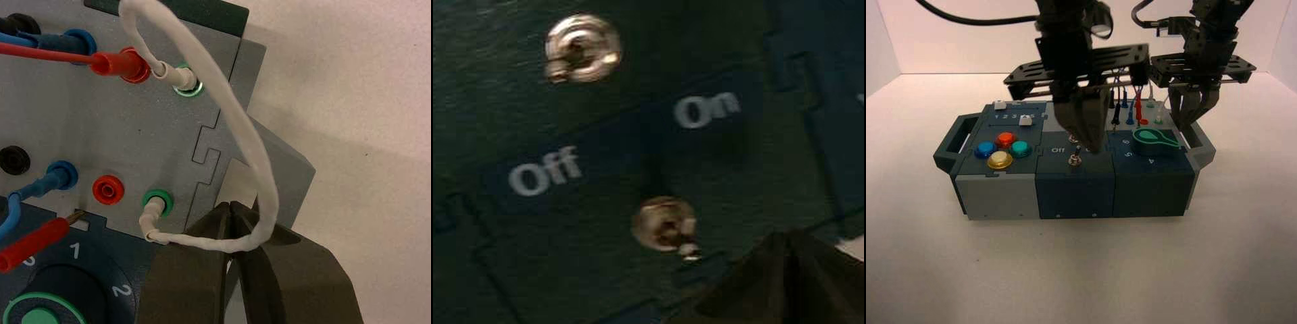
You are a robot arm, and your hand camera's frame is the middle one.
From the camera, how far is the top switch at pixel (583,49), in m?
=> 0.146m
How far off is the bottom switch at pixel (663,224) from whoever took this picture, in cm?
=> 16.1cm
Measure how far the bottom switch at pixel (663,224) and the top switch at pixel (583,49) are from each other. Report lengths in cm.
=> 5.3cm
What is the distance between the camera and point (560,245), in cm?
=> 16.4cm
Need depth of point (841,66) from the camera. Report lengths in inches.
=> 5.9in
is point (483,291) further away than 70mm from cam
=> Yes
